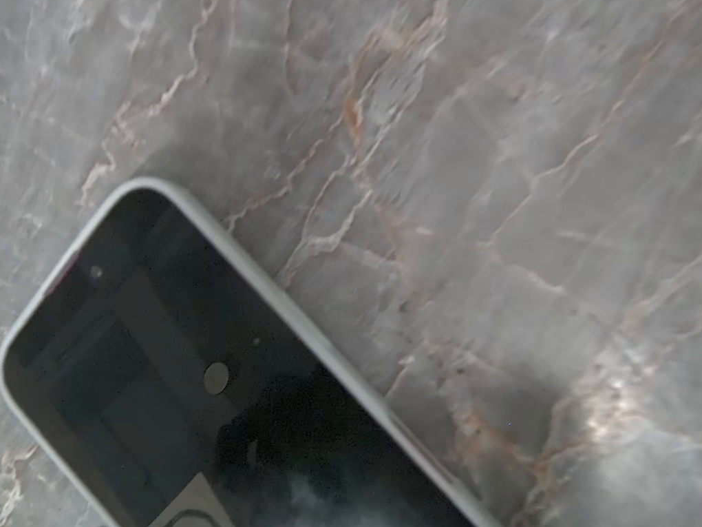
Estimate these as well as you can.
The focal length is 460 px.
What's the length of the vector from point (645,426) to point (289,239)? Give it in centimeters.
About 9.8 centimeters, straight-line.
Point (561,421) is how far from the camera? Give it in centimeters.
11.1 centimeters, roughly.
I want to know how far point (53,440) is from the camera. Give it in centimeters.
Its depth is about 12.3 centimeters.
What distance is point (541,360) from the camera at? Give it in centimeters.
Roughly 11.2 centimeters.
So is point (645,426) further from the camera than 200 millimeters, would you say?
Nope
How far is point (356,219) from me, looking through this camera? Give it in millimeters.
Approximately 120 millimeters.
